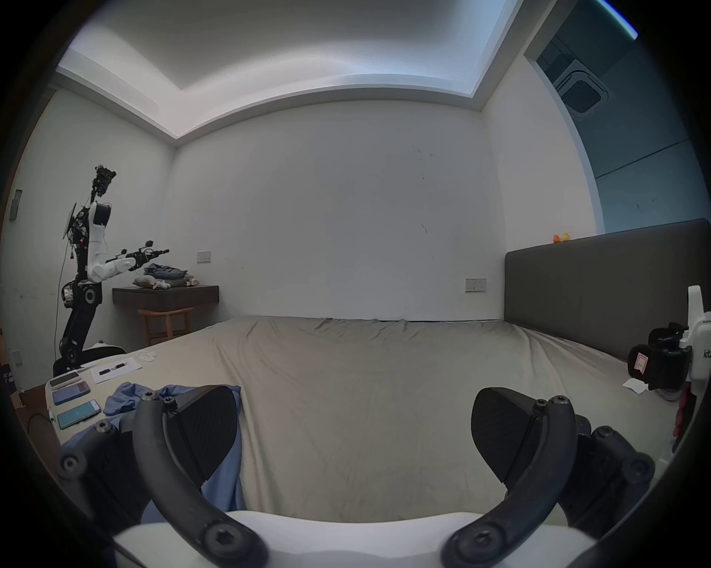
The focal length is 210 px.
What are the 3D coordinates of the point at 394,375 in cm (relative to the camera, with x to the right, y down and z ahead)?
(12.3, 29.0, 63.1)

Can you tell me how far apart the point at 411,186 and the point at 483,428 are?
157.3cm

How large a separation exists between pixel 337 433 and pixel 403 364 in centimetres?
40.9

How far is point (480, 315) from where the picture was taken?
1.39m

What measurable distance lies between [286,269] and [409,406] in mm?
1274

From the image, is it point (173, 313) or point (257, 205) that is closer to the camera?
point (173, 313)

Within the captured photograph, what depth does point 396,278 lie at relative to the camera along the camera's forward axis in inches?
56.09

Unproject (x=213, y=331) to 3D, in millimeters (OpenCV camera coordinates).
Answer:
(-814, 264, 1012)

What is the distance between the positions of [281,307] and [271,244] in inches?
18.81

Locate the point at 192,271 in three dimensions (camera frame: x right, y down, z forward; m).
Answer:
(-1.485, -0.126, 1.542)

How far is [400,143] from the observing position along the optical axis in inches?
54.24

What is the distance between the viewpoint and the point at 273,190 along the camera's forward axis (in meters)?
1.46

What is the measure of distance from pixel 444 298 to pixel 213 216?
6.548ft

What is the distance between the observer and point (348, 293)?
1.45 metres

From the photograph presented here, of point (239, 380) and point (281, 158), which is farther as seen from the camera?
point (281, 158)

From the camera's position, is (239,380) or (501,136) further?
(501,136)

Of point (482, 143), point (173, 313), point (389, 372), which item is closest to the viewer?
point (389, 372)

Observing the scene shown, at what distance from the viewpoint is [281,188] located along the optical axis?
4.769 ft

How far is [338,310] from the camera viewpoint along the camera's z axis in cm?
146.1

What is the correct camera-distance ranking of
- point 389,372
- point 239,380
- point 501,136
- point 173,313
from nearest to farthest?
1. point 239,380
2. point 389,372
3. point 173,313
4. point 501,136

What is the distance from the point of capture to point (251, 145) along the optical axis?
4.789 ft

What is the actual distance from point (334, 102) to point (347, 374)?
80.80 inches

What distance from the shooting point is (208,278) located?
153.1 cm
